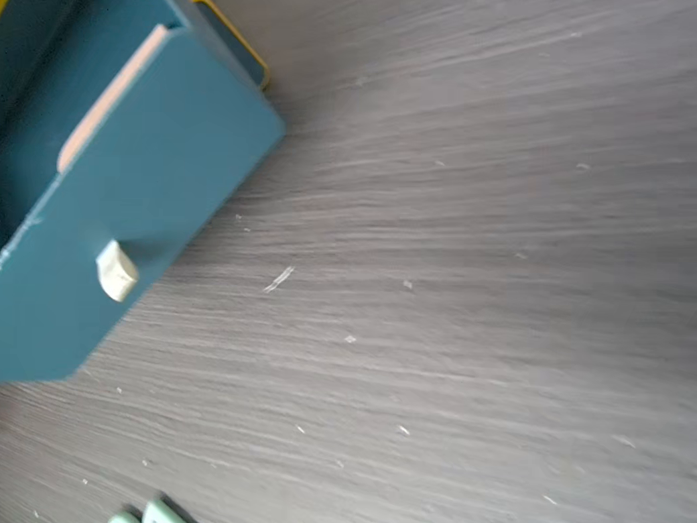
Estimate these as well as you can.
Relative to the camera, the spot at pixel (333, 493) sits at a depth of 24 cm.
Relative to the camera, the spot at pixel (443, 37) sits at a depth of 27 cm.
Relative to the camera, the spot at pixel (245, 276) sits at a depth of 30 cm.
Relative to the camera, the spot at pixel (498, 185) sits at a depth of 23 cm.
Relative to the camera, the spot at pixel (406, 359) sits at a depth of 23 cm.
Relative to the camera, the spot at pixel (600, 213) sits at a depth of 21 cm.
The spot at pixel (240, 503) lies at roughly 26 cm from the camera.
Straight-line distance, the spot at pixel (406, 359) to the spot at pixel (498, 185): 9 cm.
